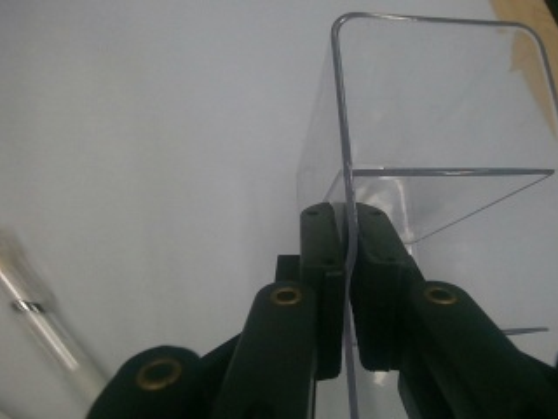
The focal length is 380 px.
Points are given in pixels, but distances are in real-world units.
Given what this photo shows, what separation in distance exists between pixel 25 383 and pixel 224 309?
0.095 meters

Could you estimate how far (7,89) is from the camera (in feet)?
0.749

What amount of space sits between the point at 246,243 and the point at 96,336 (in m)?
0.089

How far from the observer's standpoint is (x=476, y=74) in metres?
0.108

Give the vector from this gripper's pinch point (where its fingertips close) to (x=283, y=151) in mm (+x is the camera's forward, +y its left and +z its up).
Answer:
(135, 12, 47)

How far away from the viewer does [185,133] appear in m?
0.239

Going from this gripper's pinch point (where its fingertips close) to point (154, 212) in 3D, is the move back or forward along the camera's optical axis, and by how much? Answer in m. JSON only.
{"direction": "forward", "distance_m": 0.106}

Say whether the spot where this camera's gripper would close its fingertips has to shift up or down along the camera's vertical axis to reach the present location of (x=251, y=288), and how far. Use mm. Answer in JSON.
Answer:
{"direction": "down", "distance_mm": 36}

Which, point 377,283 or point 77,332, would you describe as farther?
point 77,332

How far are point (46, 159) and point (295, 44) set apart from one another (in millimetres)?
183

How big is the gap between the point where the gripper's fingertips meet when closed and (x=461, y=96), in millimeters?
63

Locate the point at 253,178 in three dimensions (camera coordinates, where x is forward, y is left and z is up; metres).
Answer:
(0.236, 0.015, 0.019)

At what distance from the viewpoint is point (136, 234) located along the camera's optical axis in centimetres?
21.2

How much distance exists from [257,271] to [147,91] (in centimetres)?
13.4

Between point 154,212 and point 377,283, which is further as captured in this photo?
point 154,212

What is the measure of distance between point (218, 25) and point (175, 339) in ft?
0.701

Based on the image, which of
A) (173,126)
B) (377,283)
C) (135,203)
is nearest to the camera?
(377,283)

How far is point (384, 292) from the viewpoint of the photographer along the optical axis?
0.070m

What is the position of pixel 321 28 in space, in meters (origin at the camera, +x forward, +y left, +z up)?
(0.292, -0.033, 0.140)

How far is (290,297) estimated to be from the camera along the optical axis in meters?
0.065

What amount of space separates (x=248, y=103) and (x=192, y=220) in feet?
0.294

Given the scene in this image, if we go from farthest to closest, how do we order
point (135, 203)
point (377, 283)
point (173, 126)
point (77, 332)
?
point (173, 126) > point (135, 203) > point (77, 332) > point (377, 283)

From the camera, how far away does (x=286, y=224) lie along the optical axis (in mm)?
229

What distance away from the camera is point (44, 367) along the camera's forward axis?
0.601 ft

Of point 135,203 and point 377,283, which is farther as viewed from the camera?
point 135,203

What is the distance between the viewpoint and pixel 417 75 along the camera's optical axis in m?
0.114

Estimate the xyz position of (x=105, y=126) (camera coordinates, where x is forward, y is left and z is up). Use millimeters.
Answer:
(231, 103, 49)
